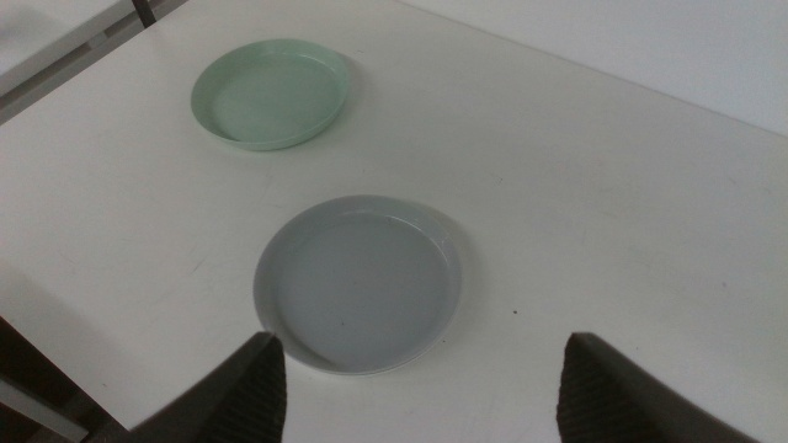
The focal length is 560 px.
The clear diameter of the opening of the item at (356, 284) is 16.8 centimeters.
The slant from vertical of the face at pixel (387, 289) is 89°.
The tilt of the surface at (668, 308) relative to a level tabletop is 0°.
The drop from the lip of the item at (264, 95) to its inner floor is 1.6 centimeters.
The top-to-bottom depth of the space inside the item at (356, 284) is 1.4 centimeters.
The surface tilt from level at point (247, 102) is 1°.
